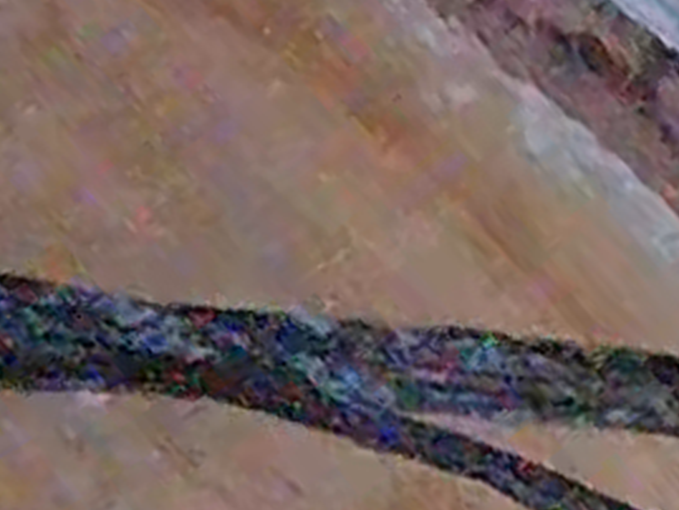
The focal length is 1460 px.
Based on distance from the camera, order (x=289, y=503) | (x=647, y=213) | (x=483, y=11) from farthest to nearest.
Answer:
(x=483, y=11), (x=647, y=213), (x=289, y=503)

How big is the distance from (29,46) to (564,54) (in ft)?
0.716

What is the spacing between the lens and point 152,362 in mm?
492

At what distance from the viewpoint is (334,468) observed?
1.578ft

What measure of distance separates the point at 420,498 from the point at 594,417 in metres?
0.065

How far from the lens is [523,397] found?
493mm

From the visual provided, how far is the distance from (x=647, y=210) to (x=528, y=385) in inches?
4.01

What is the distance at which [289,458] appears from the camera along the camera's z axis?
0.482 meters

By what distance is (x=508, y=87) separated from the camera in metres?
0.596

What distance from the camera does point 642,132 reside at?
0.568 m

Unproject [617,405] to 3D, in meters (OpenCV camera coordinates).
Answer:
(0.092, 0.050, 0.491)

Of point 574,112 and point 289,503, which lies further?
point 574,112

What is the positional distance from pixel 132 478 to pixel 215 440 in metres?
0.031

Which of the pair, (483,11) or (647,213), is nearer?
(647,213)

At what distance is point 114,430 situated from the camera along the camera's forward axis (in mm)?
479

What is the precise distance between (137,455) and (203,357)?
4.2 centimetres

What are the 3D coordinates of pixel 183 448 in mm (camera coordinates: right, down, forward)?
(-52, 64, 479)

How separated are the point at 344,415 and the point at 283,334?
3.6 cm

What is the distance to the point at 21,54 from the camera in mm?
596

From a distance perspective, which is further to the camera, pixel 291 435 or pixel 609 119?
pixel 609 119

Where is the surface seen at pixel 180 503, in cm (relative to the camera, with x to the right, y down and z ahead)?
(-5.1, 8.0, 46.8)

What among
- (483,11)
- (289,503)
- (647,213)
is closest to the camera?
(289,503)

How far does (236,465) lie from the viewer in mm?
478
